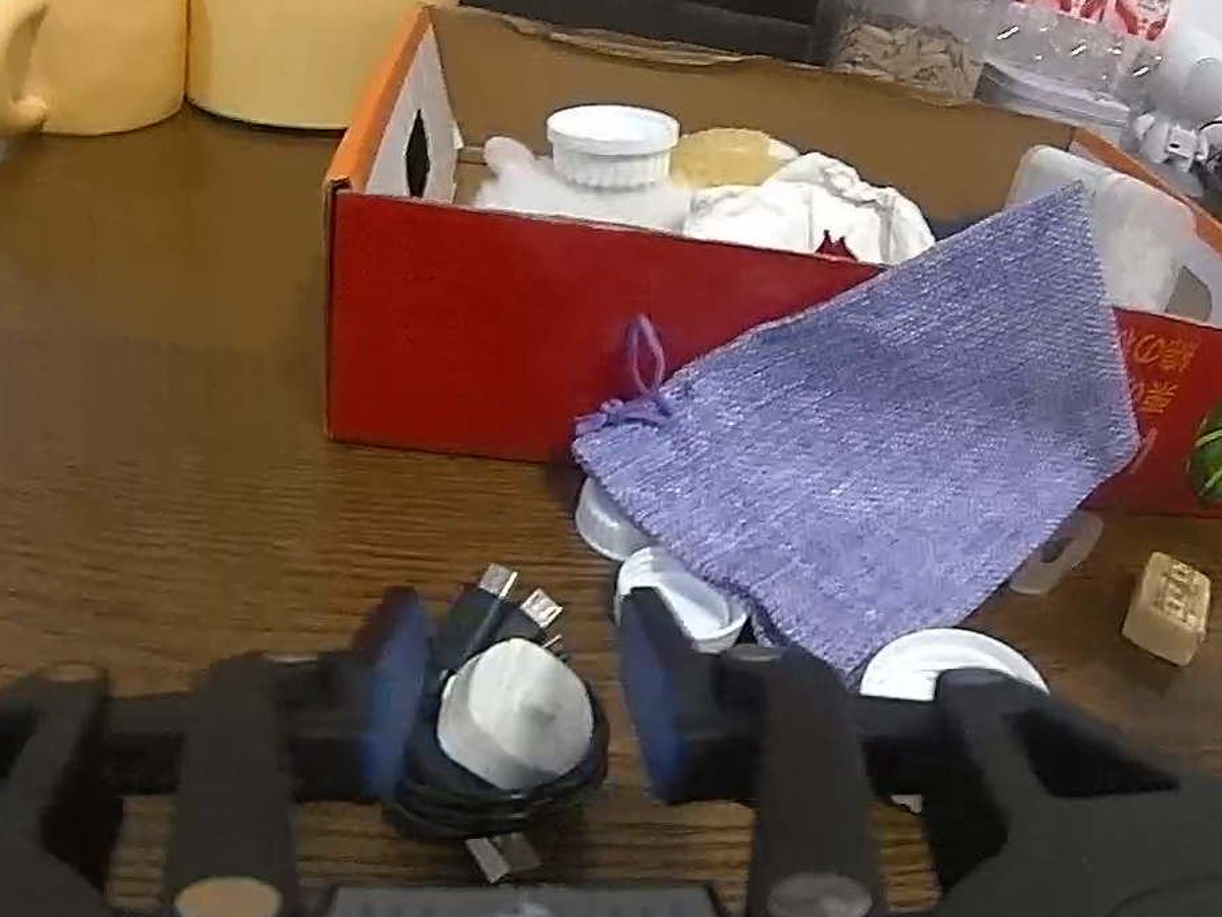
Q1. Always grabbing the leftmost remaining item in view, which of the yellow mug or the small tan block at (x=1166, y=619) gets picked second?
A1. the small tan block

Q2. With y measured upward from the image's bottom edge, which of the yellow mug or the white plug comes first when sorting by y descending?
A2. the yellow mug

Q3. On a mirror-reversed display of this view, which side of the white plug would the small tan block at (x=1166, y=619) show up on, left or right?
A3. left

Q4. With only the camera's flash as light, would the yellow mug receive more flash light than the purple knit pouch?
A4. no

Q5. A shout from the camera bounces off each object. Which of the yellow mug or the purple knit pouch sends its echo back quicker?
A5. the purple knit pouch

Q6. Sweeping your gaze up the frame from its lower edge, which would you notice first, the white plug or the purple knit pouch?
A6. the white plug

